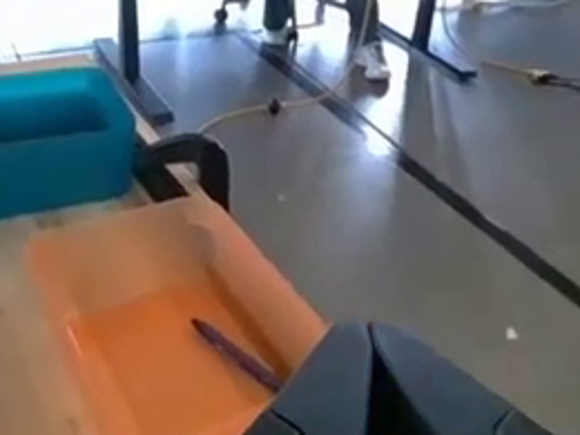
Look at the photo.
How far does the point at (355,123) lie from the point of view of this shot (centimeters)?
274.0 centimeters
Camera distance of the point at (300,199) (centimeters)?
227.0 centimeters
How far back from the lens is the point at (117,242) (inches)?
19.0 inches
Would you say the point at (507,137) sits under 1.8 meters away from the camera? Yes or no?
No
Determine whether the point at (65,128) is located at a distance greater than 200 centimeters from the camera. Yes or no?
No
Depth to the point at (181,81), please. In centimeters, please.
293.6 centimeters
